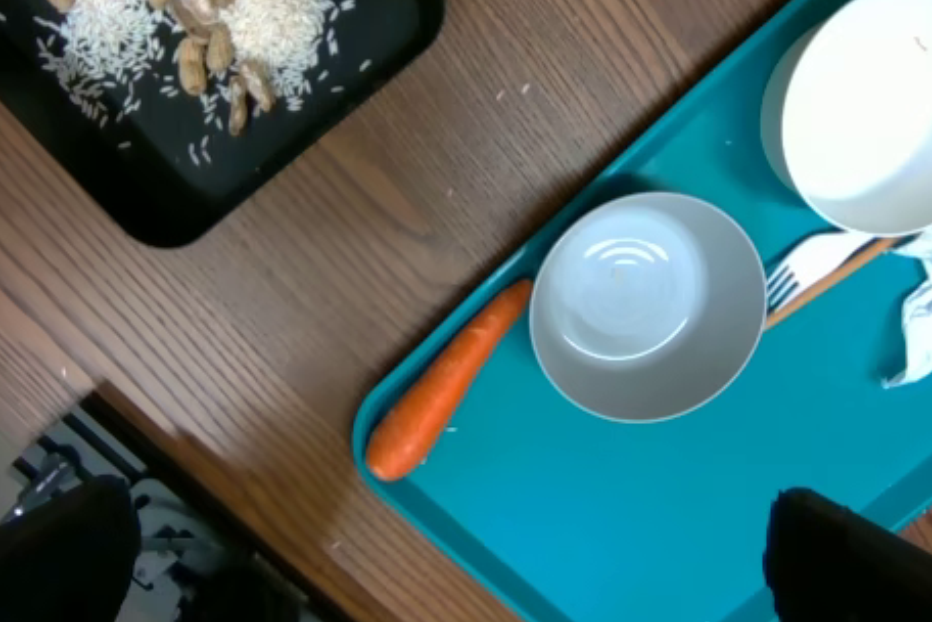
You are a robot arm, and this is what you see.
Operator: Please report the left/right offset of the carrot near column 403, row 438 from the gripper. In cm, please.
Robot: 2.8 left
Operator: what's the side-to-side gap from the fingers to the black tray near column 168, row 197
In cm, please.
Robot: 14.8 left
Operator: What is the forward (approach-axis) distance from the jaw tips to the black tray near column 168, row 197 in cm?
Robot: 25.5
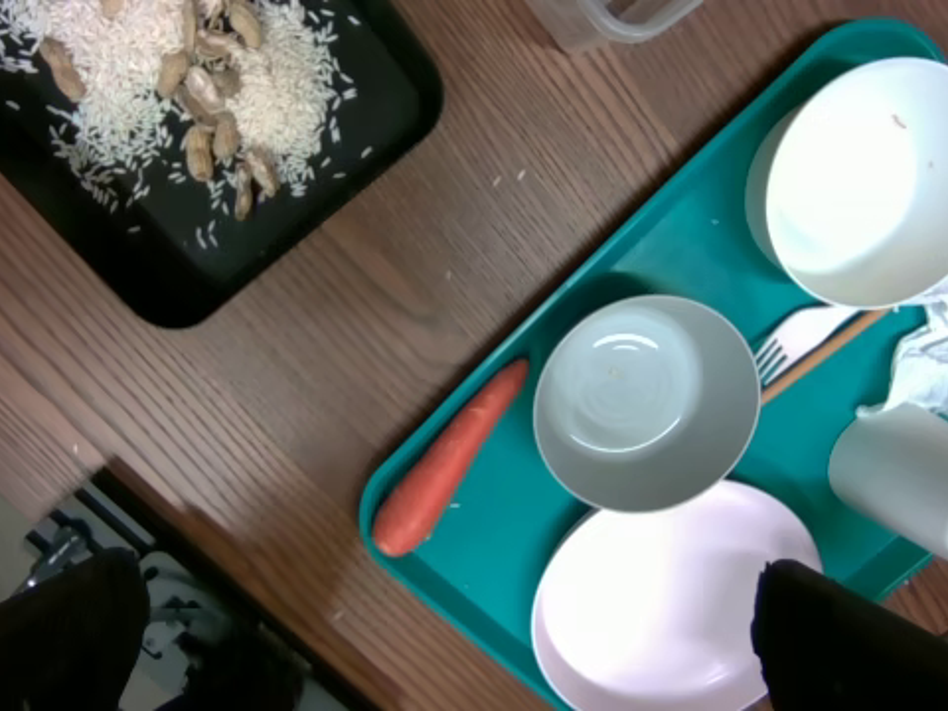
Operator: Please report the left/right offset of the slim wooden stick near column 860, row 324 from the gripper. In cm, please.
Robot: 23.9 right
Operator: what's the side-to-side gap from the fingers to the carrot near column 413, row 506
In cm, please.
Robot: 2.1 left
Operator: What is the forward (approach-axis) distance from the jaw tips to the black tray near column 170, row 277 in cm?
Robot: 25.7
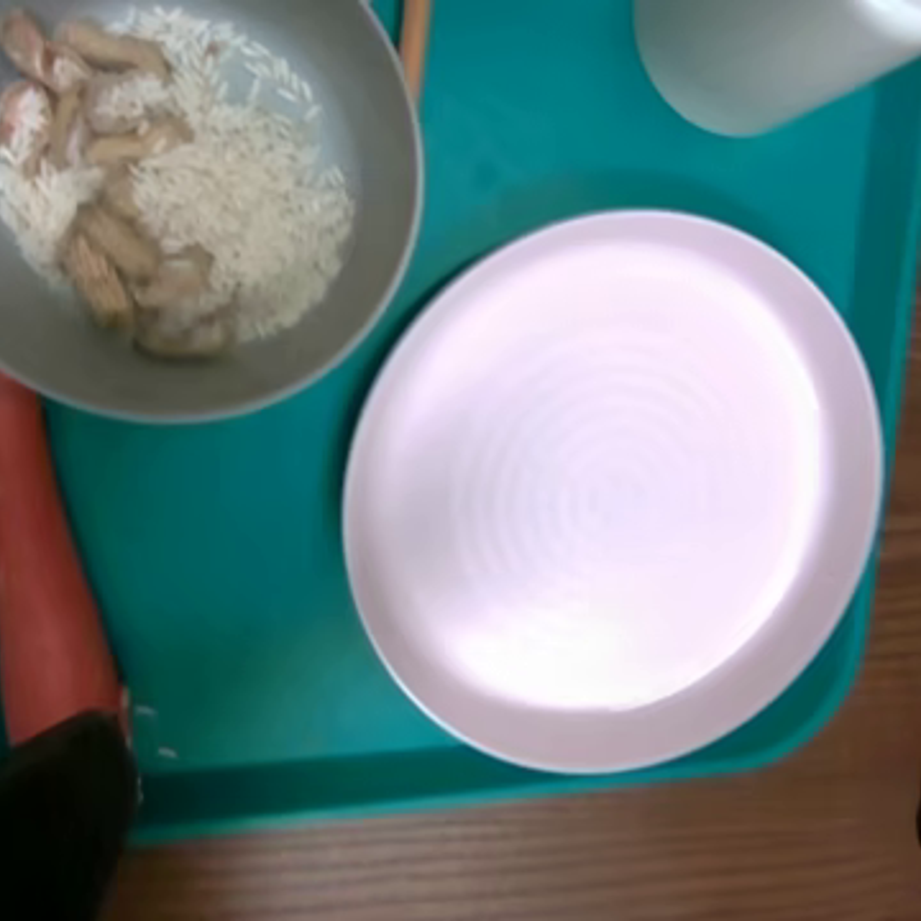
Operator: Please report the left/right offset of the carrot near column 57, row 676 from the gripper. In cm, please.
Robot: 12.9 left
Operator: what's the side-to-side gap from the fingers to the slim wooden stick near column 420, row 37
In cm, please.
Robot: 3.1 left
Operator: What is the forward (approach-axis) distance from the jaw tips to the slim wooden stick near column 420, row 37 in cm?
Robot: 19.6
